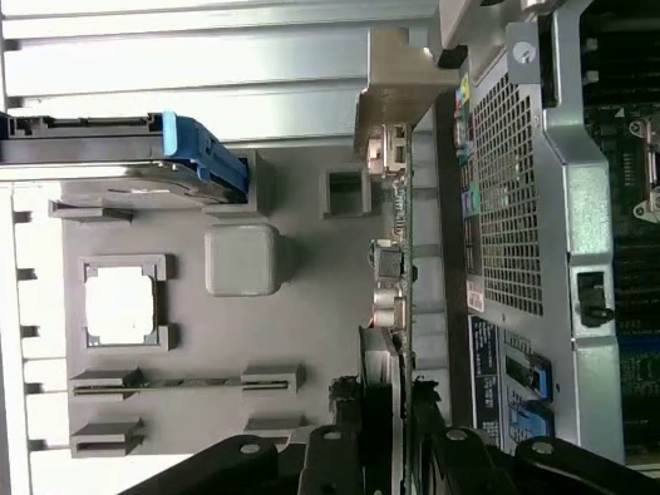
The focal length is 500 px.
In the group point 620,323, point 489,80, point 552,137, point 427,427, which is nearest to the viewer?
point 427,427

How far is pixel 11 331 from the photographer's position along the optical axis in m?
0.35

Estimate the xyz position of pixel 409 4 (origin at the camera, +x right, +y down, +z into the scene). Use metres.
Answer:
(0.056, -0.170, 0.342)

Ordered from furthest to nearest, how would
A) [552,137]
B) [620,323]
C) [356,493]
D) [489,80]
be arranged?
[620,323] > [489,80] > [552,137] > [356,493]

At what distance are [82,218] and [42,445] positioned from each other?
169 millimetres

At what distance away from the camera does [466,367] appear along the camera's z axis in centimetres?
32.3

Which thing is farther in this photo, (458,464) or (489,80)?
(489,80)

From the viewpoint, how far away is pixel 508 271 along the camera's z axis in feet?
0.78

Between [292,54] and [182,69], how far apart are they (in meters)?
0.08

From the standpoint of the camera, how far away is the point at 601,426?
0.17 m

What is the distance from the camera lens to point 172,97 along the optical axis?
1.153ft

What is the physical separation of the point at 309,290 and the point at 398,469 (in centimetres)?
20.7

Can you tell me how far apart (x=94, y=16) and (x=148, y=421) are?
0.28m

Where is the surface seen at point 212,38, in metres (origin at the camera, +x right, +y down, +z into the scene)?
(-0.082, -0.146, 0.350)

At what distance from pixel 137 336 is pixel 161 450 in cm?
8.2

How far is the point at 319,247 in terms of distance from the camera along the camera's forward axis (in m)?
0.34

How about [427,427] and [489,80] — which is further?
[489,80]

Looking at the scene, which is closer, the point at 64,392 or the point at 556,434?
the point at 556,434

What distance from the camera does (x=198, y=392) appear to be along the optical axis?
0.32 metres

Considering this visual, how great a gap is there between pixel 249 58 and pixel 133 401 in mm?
249

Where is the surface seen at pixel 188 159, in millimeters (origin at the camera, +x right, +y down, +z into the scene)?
(-56, -35, 200)

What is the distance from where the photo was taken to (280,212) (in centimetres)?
33.9

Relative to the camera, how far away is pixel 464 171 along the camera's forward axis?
0.31m
